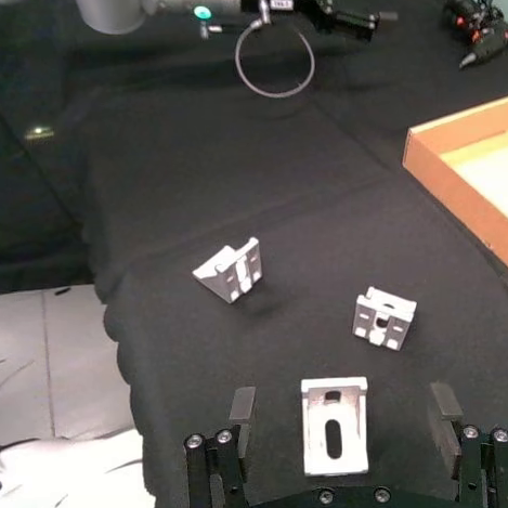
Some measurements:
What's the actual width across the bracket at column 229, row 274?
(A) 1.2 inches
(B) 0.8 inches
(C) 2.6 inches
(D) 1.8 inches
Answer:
(D)
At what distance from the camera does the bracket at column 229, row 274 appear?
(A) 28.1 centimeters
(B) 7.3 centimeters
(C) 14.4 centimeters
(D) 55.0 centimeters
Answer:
(A)
